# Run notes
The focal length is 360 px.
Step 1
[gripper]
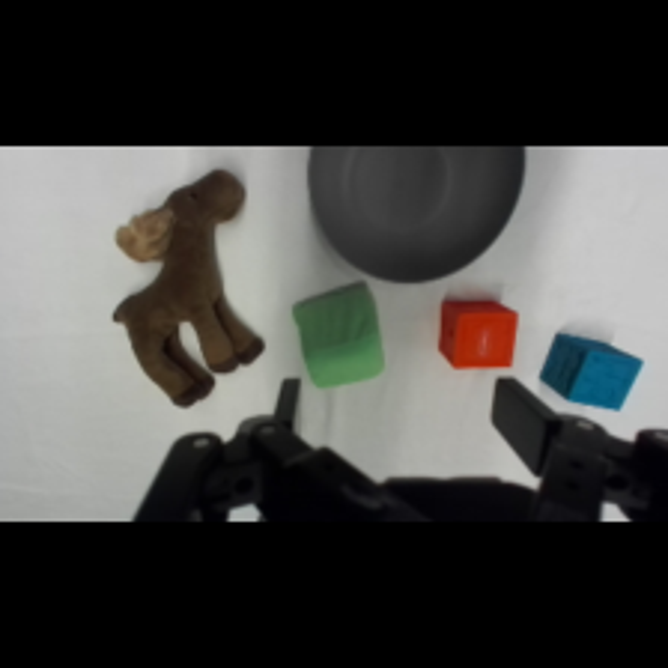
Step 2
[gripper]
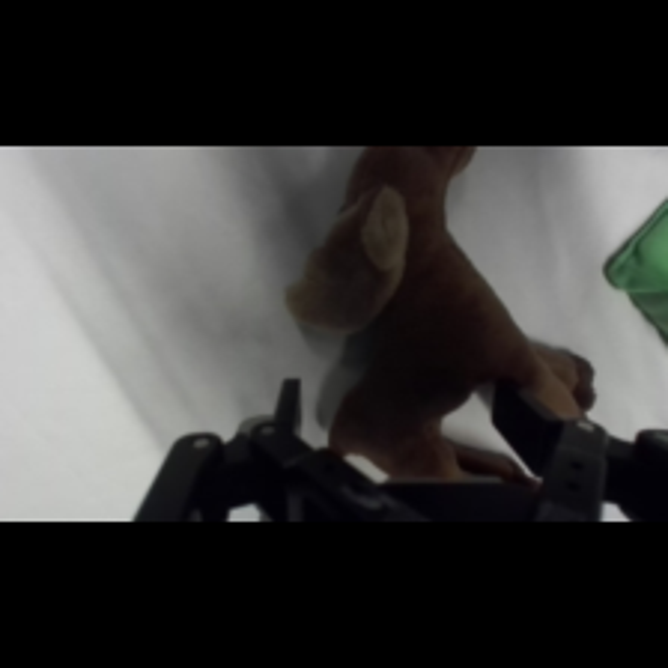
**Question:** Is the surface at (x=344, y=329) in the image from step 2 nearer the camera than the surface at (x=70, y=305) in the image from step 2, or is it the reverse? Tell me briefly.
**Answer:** The closer one is the surface at (x=344, y=329) in the image from step 2.

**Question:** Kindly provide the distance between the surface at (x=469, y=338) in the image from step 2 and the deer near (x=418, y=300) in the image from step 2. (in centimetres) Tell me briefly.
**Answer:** Estimated: 2.6 centimetres.

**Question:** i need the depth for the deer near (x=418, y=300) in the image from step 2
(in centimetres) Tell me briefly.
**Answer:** Looks like 15.0 centimetres.

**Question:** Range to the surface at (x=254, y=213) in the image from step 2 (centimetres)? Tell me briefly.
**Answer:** I'd say 18.2 centimetres.

